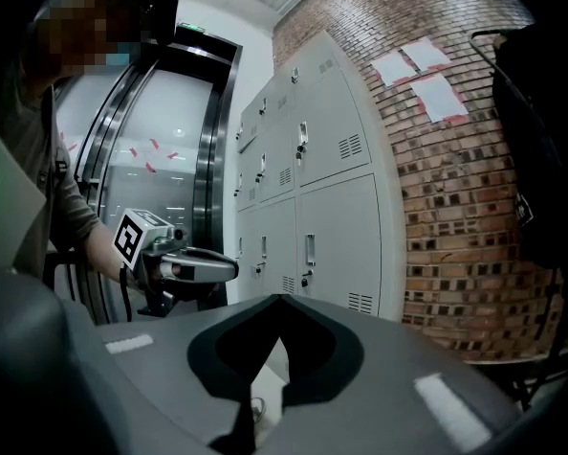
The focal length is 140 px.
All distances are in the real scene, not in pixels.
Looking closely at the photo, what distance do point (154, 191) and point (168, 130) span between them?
0.550 meters

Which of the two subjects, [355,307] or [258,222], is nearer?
[355,307]

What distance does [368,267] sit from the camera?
32.5 centimetres

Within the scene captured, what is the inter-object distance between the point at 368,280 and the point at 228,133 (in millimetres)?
1404

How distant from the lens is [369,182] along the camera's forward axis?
0.333 meters

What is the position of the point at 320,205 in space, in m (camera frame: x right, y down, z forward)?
(0.120, -0.072, 0.458)

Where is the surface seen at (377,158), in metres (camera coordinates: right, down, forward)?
(0.243, -0.179, 0.315)

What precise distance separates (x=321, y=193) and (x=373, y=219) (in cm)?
18.8

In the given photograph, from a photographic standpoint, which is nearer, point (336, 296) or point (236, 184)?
point (336, 296)

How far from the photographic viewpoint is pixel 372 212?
32.7cm

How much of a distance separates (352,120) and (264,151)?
20.04 inches

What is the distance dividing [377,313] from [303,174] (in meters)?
0.498

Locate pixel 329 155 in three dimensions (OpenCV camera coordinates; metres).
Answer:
(0.149, -0.236, 0.433)

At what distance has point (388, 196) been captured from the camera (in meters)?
0.295

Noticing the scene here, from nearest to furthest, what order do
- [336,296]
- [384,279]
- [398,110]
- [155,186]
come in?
[384,279] → [336,296] → [398,110] → [155,186]

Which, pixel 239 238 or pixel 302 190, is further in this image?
pixel 239 238

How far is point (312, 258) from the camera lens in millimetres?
472

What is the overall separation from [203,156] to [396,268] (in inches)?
54.86

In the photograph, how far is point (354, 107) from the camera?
35.1 cm

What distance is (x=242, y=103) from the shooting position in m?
1.144

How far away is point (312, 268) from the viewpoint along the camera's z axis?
0.468 metres

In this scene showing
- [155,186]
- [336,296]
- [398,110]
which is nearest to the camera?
[336,296]

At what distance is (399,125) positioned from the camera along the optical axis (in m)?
0.522
